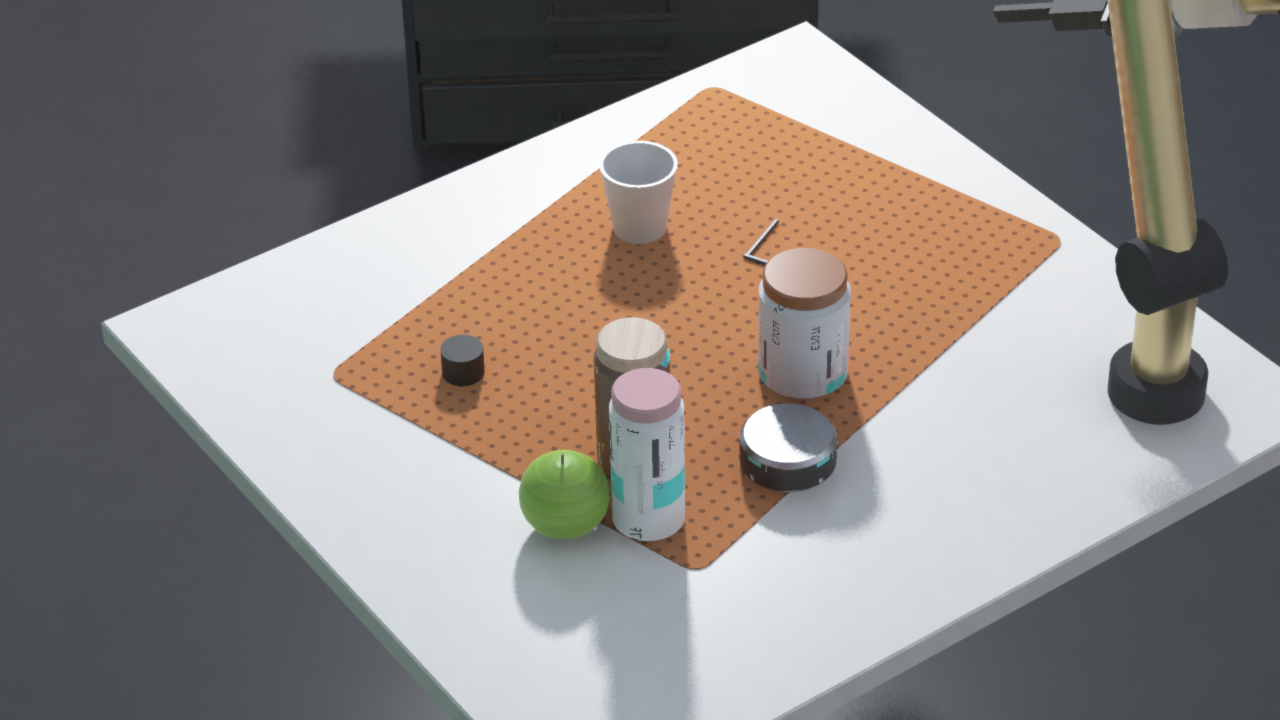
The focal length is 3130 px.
The distance between the camera and the spot at (x=458, y=349) comes out to 2.82 m.
Going straight from the cup at (x=639, y=189) to the hex key at (x=758, y=243) covers 0.13 m.
The camera sees the jar at (x=804, y=323) at a depth of 2.74 m.
Going straight from the spot at (x=1067, y=41) to the spot at (x=1167, y=335) covers 1.63 m.
The spot at (x=1067, y=41) is more remote from the camera than the cup at (x=639, y=189) by 1.37 m.
